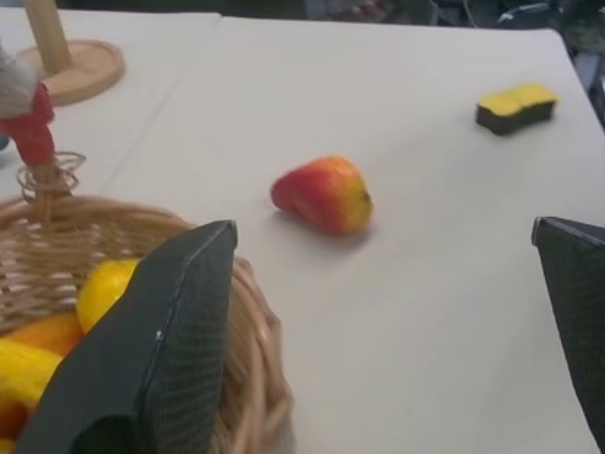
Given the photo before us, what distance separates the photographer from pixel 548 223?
0.10 m

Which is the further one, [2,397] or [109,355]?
[2,397]

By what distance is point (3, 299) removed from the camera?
303 mm

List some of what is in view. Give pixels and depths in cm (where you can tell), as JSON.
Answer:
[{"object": "table", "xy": [219, 78]}, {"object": "yellow-and-black sponge", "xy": [516, 107], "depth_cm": 50.6}]

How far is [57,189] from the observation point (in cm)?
28.0

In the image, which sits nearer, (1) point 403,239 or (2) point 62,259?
(2) point 62,259

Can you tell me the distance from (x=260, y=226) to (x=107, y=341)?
364 millimetres

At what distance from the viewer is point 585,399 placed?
3.36 inches

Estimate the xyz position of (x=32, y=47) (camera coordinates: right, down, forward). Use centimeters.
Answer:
(-32.2, -21.5, 68.2)

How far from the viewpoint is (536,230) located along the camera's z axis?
0.350 ft

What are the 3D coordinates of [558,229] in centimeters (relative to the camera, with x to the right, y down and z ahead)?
(4.3, 0.0, 9.6)

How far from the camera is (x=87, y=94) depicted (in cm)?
60.6

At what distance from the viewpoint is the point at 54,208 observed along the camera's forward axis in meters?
0.28

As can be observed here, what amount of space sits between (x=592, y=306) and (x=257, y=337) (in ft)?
0.43

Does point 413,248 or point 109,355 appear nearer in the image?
point 109,355

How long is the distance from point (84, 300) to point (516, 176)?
356 mm

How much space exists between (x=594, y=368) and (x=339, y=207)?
0.997 ft

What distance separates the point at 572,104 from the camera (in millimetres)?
569
